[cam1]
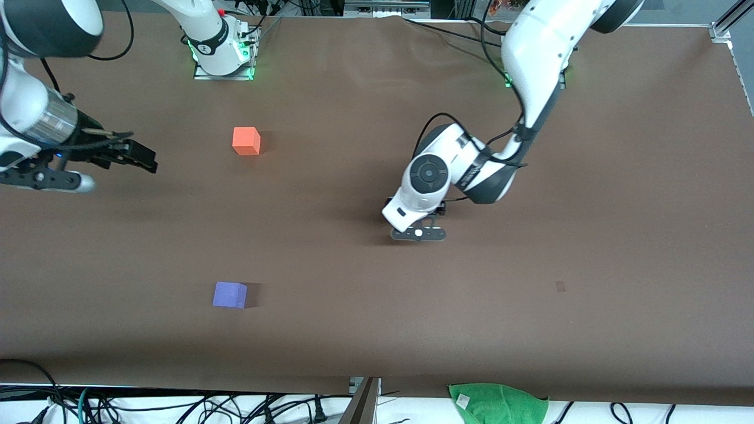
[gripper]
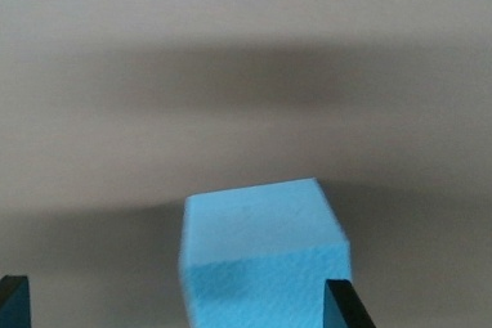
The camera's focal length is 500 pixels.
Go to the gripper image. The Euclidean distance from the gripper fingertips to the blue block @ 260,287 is 0.029 m.
